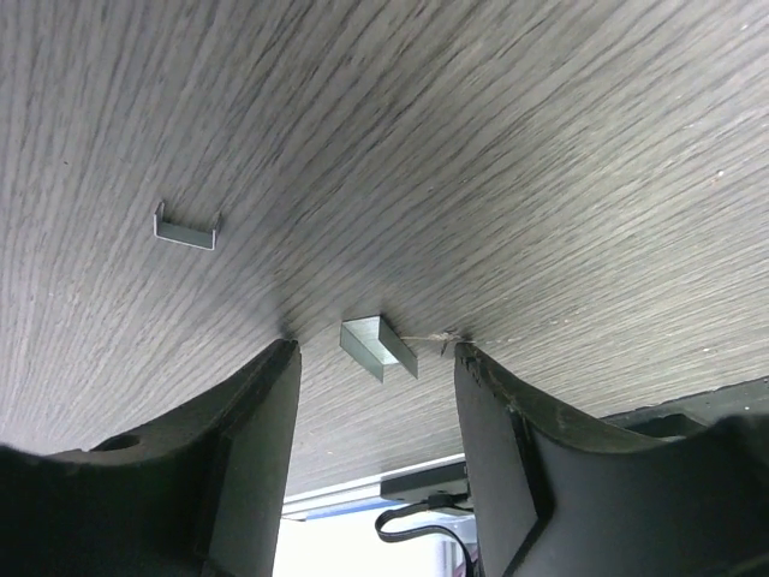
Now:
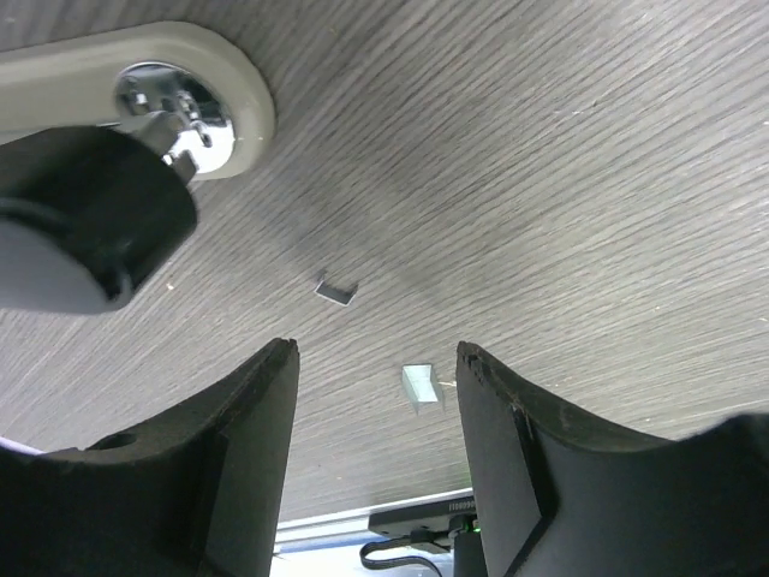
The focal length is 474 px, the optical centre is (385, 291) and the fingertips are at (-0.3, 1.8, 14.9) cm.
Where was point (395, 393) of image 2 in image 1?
[349, 358]
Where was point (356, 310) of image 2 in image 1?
[238, 255]
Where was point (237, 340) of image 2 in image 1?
[115, 319]
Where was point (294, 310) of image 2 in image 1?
[159, 267]
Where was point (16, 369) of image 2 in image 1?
out of view
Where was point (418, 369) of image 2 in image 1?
[365, 324]
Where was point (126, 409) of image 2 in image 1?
[57, 411]
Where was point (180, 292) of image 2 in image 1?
out of view
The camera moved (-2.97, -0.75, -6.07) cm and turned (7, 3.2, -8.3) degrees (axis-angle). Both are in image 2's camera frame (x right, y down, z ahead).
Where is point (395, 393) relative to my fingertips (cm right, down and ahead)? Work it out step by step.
In image 1: (349, 358)
Lens distortion: small
Without the rotation = (349, 358) rotated by (-7, -3.2, 8.3) degrees = (307, 411)
Parallax in x = 307 - 395 = -88 px
Pixels from centre = 307 - 385 = -78 px
Depth = (focal length * move right - pixels from centre * move ahead) / parallax = (474 * (-2.97) - (-78) * (-6.07)) / (-88) = (-1407.78 - 473.46) / (-88) = -1881.24 / (-88) = 21.4 cm
Right of the camera = (x - centre x) * depth / focal length = (395 - 385) * 21.4 / 474 = 0.5 cm
Down from the camera = (y - centre y) * depth / focal length = (393 - 291) * 21.4 / 474 = 4.6 cm
From the fingertips = (right, down, depth) - fingertips = (0.5, 4.6, 21.4) - (-0.3, 1.8, 14.9) = (0.8, 2.8, 6.5) cm
Would closing now pinch that exact spot? no
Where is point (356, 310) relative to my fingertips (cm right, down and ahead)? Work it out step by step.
In image 1: (238, 255)
Lens distortion: small
Without the rotation = (238, 255) rotated by (-7, -3.2, 8.3) degrees = (212, 290)
Parallax in x = 212 - 356 = -144 px
Pixels from centre = 212 - 385 = -173 px
Depth = (focal length * move right - pixels from centre * move ahead) / parallax = (474 * (-2.97) - (-173) * (-6.07)) / (-144) = (-1407.78 - 1050.11) / (-144) = -2457.89 / (-144) = 17.1 cm
Right of the camera = (x - centre x) * depth / focal length = (356 - 385) * 17.1 / 474 = -1.0 cm
Down from the camera = (y - centre y) * depth / focal length = (310 - 291) * 17.1 / 474 = 0.7 cm
From the fingertips = (right, down, depth) - fingertips = (-1.0, 0.7, 17.1) - (-0.3, 1.8, 14.9) = (-0.7, -1.1, 2.2) cm
Would closing now pinch that exact spot? no
